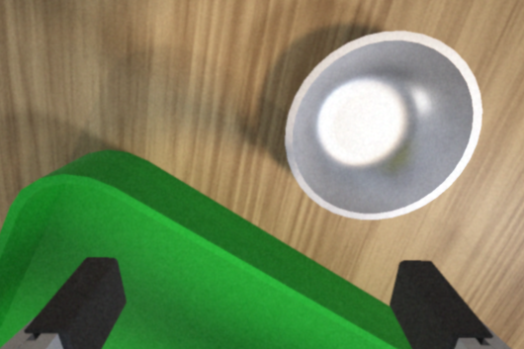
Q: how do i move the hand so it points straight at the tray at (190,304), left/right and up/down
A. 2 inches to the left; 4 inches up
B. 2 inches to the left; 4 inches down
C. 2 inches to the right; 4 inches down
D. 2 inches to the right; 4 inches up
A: B
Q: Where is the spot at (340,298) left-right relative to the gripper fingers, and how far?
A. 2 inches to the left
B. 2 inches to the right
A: B
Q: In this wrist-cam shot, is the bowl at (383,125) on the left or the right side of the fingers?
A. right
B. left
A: A
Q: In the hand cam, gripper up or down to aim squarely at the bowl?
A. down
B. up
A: B
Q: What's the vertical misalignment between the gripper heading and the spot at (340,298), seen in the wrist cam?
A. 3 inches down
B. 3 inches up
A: A
